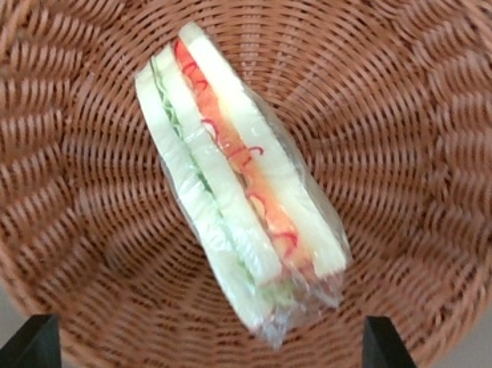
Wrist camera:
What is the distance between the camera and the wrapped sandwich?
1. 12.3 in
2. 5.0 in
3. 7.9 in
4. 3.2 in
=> 3.
